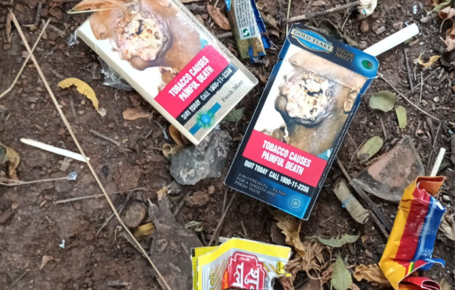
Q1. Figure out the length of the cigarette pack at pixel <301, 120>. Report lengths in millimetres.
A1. ~87 millimetres.

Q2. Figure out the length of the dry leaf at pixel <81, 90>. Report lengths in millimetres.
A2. ~26 millimetres.

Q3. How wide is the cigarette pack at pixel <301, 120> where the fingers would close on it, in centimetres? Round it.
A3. ~4 centimetres.

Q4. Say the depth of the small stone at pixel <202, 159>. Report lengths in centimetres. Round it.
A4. ~25 centimetres.

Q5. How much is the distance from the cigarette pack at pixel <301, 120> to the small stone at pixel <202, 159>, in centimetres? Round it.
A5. ~5 centimetres.

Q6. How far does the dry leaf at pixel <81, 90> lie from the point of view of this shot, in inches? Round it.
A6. ~10 inches.

